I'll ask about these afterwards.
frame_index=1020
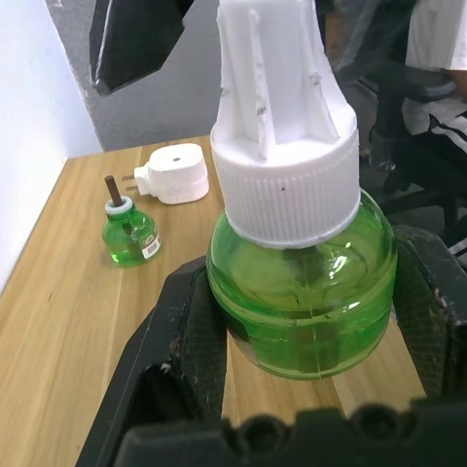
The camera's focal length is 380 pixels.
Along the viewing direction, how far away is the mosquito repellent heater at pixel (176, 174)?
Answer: It's roughly 376 millimeters from the lens.
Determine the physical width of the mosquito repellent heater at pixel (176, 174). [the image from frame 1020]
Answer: roughly 75 millimeters
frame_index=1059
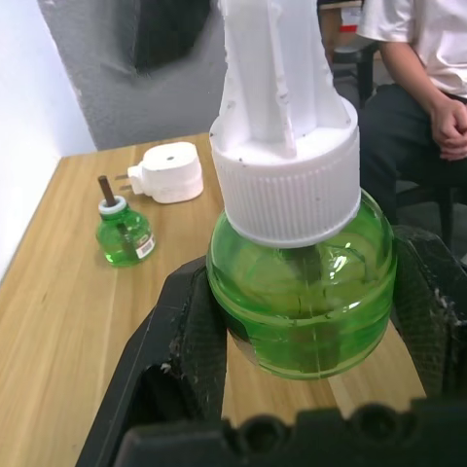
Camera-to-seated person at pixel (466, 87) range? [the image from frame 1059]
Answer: The seated person at pixel (466, 87) sits about 852 millimeters away.
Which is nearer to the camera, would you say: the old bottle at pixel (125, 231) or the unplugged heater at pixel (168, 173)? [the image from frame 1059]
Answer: Should be the old bottle.
